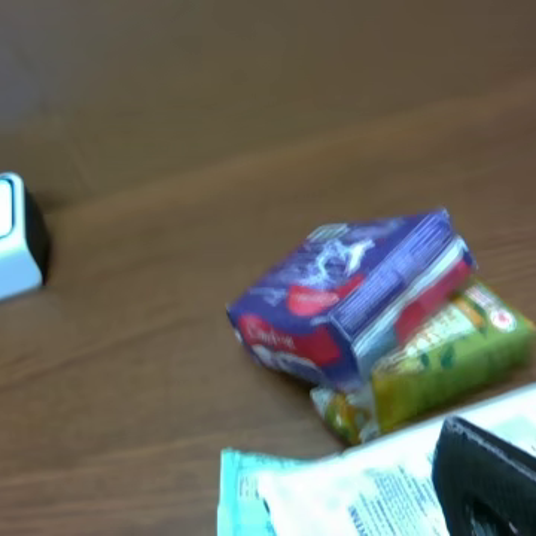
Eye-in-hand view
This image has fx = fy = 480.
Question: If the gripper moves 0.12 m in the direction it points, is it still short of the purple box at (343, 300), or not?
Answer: yes

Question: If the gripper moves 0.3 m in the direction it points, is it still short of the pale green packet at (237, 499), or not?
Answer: no

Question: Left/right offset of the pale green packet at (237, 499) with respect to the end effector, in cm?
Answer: right 2.3 cm

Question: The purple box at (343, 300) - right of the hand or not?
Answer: yes

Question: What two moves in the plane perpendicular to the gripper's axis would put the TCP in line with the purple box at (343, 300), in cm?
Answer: right 8.2 cm, down 6.1 cm

